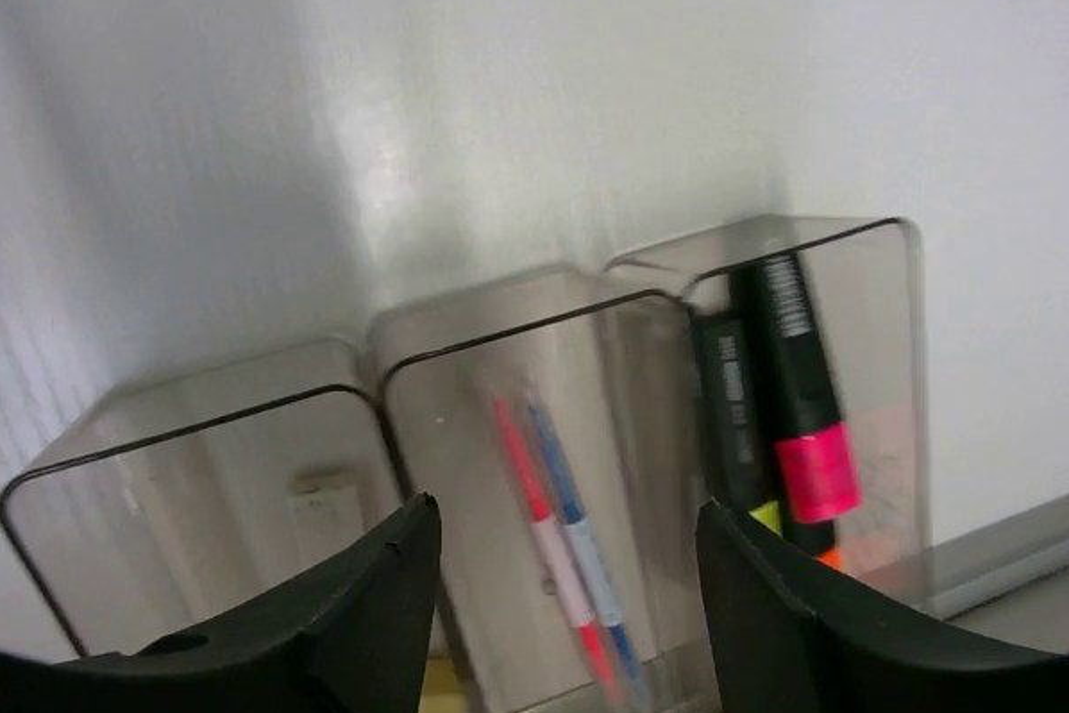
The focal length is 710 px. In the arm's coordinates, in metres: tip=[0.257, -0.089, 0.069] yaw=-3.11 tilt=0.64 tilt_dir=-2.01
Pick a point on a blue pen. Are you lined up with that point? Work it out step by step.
Blue pen: pixel (578, 529)
Where the gripper would land if lowered vertically: (479, 407)
Error right in the picture ~ 0.034 m
Error up in the picture ~ -0.049 m
Picture right, in the arm's axes = (cos(yaw), sin(yaw)) = (cos(-3.11), sin(-3.11)) = (-1.000, -0.032)
Picture up, in the arm's axes = (-sin(yaw), cos(yaw)) = (0.032, -1.000)
Move = error right * picture right + error up * picture up = 0.034 * (-1.000, -0.032) + (-0.049) * (0.032, -1.000) = (-0.036, 0.048) m
Target = tip + move = (0.257, -0.089) + (-0.036, 0.048) = (0.221, -0.041) m
Distance to move = sqrt((-0.036)**2 + 0.048**2) = 0.060 m
Lined up (within 0.02 m)? 0.060 >= 0.02, so no
